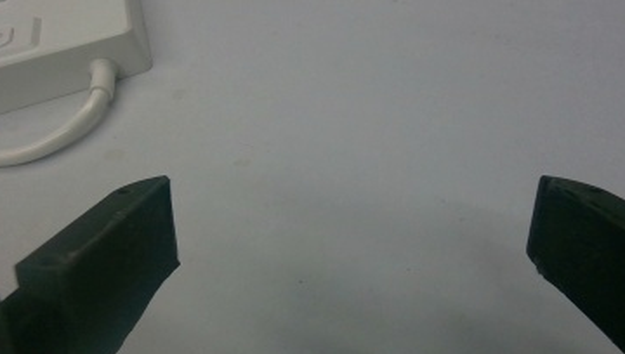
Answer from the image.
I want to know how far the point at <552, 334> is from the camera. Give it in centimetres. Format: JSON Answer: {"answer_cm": 11.2}
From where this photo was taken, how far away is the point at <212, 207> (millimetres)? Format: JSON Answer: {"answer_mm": 147}
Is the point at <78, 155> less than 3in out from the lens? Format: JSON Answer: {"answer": false}
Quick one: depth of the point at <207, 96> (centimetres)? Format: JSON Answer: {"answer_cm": 18.5}
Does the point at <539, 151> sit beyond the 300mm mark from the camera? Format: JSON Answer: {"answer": false}
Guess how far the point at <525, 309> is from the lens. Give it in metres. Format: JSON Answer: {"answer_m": 0.117}
